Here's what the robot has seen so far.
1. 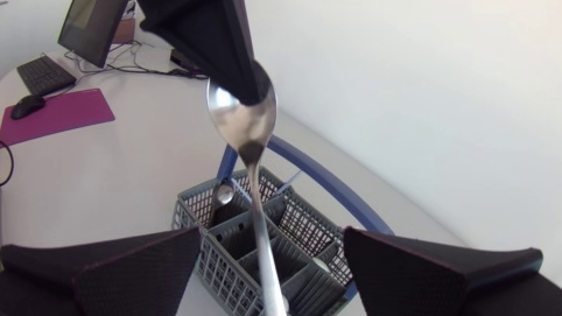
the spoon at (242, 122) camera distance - 6.1 in
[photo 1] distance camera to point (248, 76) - 5.5 in
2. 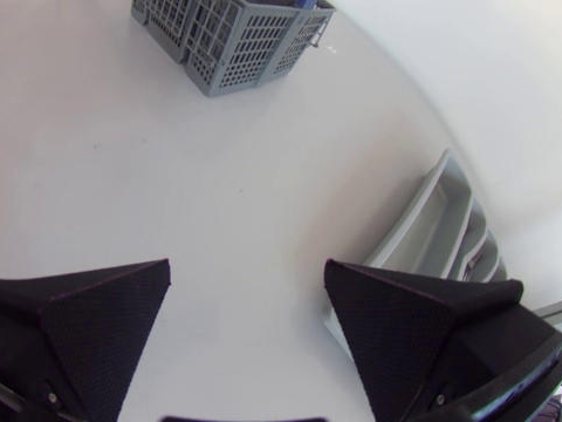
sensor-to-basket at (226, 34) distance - 7.1 in
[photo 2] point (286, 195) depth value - 10.0 in
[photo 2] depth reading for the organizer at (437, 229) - 13.9 in
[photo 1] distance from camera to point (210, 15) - 4.8 in
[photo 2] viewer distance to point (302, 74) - 13.7 in
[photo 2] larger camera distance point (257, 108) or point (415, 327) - point (257, 108)
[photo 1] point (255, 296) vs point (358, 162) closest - point (255, 296)
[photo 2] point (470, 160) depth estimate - 22.8 in
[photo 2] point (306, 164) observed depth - 11.1 in
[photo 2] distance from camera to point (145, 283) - 3.1 in
